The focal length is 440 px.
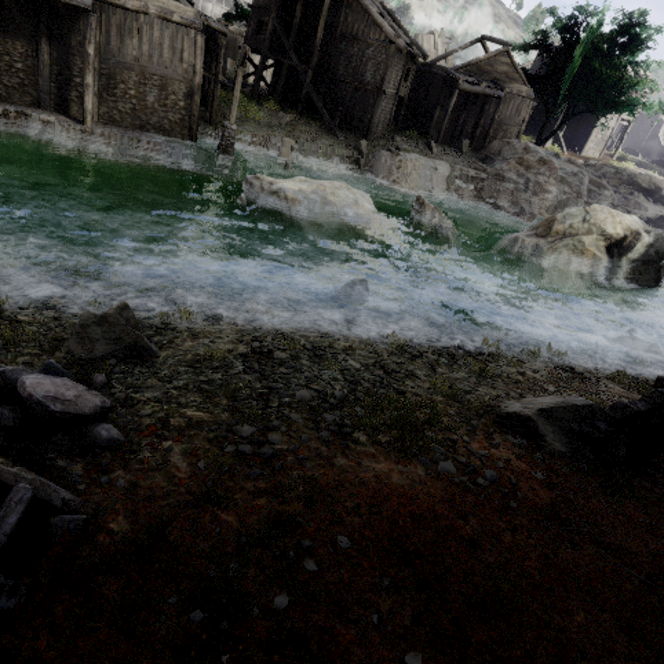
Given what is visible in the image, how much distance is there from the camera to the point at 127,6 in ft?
63.7

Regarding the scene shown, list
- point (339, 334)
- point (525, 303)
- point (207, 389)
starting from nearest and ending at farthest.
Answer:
point (207, 389), point (339, 334), point (525, 303)

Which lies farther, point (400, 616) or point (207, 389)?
point (207, 389)

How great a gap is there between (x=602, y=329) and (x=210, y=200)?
15.4 metres

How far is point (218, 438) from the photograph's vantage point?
4640 millimetres

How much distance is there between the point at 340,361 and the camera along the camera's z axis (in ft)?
24.4

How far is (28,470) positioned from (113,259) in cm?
875

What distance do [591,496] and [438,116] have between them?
41.2 meters

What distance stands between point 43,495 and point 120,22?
24059 millimetres

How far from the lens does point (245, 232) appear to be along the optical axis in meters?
16.1

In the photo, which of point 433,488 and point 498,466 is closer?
point 433,488

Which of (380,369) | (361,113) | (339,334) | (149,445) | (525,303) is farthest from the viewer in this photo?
(361,113)

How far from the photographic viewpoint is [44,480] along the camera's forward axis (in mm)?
3376

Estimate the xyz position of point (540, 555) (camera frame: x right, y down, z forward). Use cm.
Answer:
(173, 187, 389)

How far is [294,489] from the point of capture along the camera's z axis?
13.2 feet

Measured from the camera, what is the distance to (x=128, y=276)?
32.7ft

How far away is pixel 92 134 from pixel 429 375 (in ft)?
64.5

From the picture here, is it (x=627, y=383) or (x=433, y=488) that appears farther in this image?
(x=627, y=383)

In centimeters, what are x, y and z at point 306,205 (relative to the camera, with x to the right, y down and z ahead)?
(-102, -487, 1691)

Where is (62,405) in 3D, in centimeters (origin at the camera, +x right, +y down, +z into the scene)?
(-264, 72, 413)

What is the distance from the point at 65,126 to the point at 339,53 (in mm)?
22597

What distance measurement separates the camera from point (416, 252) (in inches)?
760

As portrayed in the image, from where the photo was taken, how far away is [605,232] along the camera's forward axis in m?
19.4
